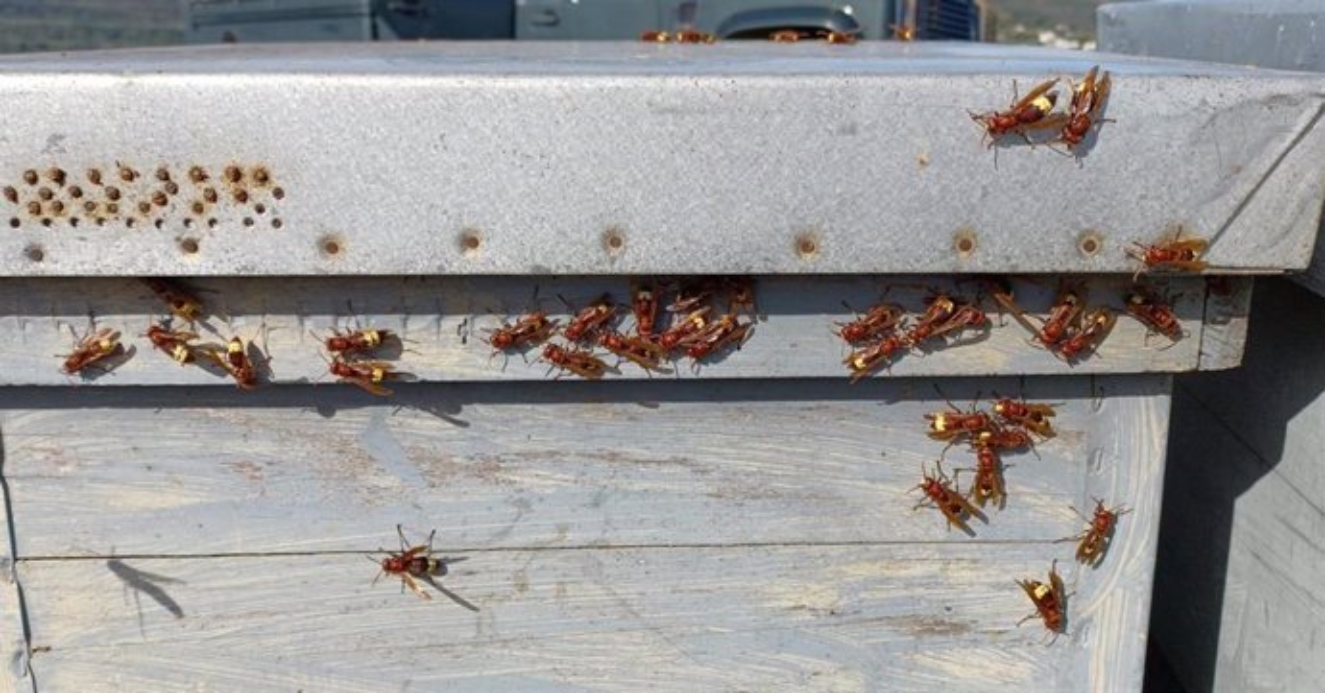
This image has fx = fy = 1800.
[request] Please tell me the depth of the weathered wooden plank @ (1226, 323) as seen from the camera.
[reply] About 669 mm.
